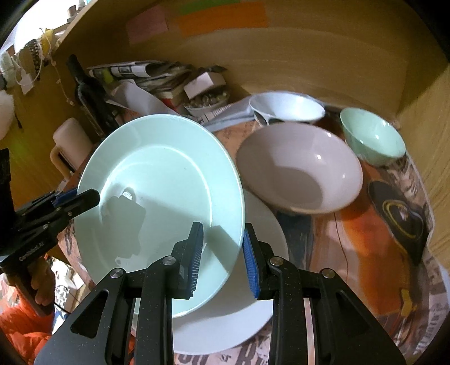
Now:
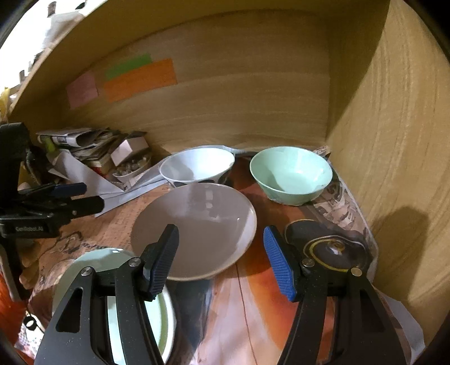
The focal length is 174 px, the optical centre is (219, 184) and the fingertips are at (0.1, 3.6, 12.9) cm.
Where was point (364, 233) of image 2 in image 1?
[423, 207]
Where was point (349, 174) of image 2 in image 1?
[417, 152]
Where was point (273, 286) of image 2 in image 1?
[365, 234]
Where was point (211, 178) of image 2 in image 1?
[308, 121]
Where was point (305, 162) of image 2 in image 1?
[382, 130]
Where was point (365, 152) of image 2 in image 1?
[434, 137]
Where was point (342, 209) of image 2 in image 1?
[406, 181]
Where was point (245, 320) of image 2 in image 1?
[344, 263]
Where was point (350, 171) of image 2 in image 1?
[419, 149]
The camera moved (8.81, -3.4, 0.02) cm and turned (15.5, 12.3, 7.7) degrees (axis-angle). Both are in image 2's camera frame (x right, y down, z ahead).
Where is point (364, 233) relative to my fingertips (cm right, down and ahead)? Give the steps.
Same point in image 1: (423, 207)
Lens distortion: too large to triangulate
Depth ≈ 17.4 cm
Right of the camera ≈ 20.3 cm
Down from the camera ≈ 6.9 cm
From the fingertips = (right, down, depth) − fingertips = (20.3, 6.9, 17.4) − (0.1, 3.6, 12.9) = (20.2, 3.3, 4.5) cm
Between the fingers? no
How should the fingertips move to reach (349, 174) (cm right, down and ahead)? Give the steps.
Same point in image 1: (417, 152)
Lens distortion: too large to triangulate
Depth ≈ 24.4 cm
Right of the camera ≈ 22.8 cm
Down from the camera ≈ -1.8 cm
From the fingertips = (right, down, depth) − fingertips = (22.8, -1.8, 24.4) − (0.1, 3.6, 12.9) = (22.7, -5.4, 11.5) cm
Between the fingers? no
